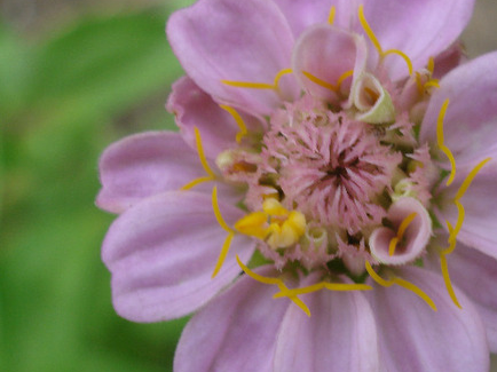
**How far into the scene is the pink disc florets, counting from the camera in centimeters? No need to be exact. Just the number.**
12

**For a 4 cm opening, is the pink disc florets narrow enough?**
yes

